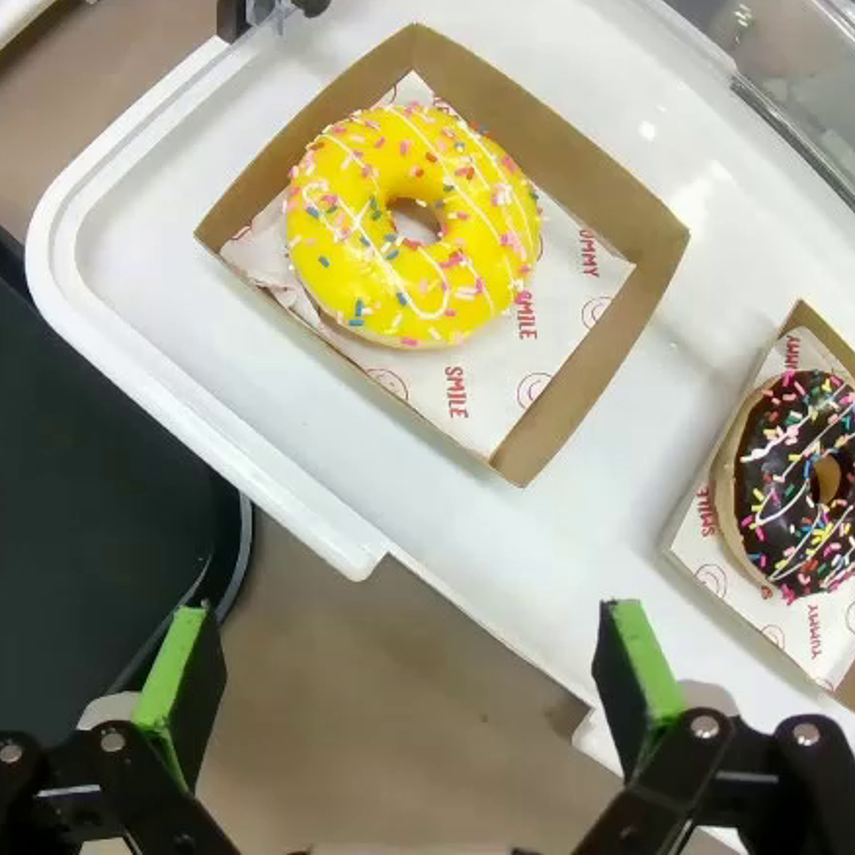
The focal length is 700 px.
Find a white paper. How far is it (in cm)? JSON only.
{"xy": [473, 387], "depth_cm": 25.5}
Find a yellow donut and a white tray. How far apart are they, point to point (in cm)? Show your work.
Yellow donut: at (401, 289), depth ≈ 22.9 cm
White tray: at (334, 463), depth ≈ 24.5 cm
Difference across the image ≈ 6.3 cm
Depth difference = 24.5 - 22.9 = 1.6 cm
Distance = √(difference across the image² + depth difference²) = √(6.3² + 1.6²) = 6.5 cm
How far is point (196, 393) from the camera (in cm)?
22.6
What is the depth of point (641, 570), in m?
0.257
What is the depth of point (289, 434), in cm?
24.4
